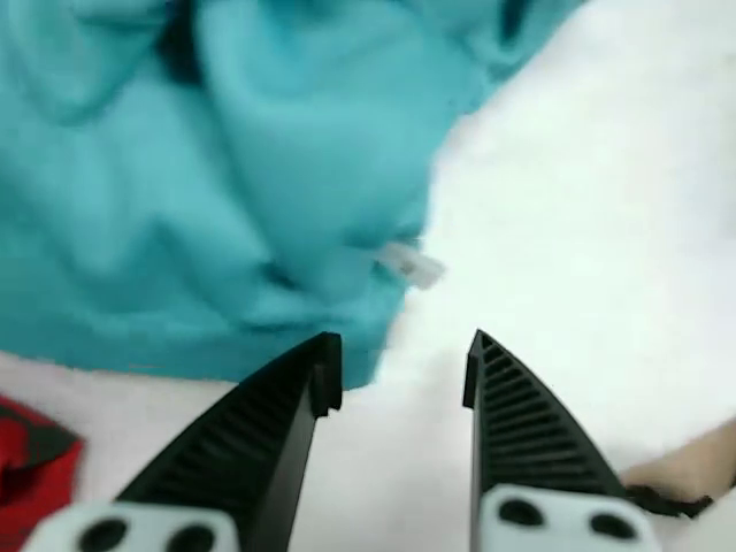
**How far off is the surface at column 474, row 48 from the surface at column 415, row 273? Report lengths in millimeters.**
Roughly 54 mm in a straight line.

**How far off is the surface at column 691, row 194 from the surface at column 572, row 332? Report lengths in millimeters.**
Roughly 47 mm in a straight line.

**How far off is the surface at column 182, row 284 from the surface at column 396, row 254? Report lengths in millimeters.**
Roughly 54 mm in a straight line.

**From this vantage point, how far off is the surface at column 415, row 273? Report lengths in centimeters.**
It's 13.5 cm away.

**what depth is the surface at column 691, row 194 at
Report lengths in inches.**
Around 5.2 in.

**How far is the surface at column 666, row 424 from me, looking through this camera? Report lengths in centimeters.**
Roughly 16.6 cm.

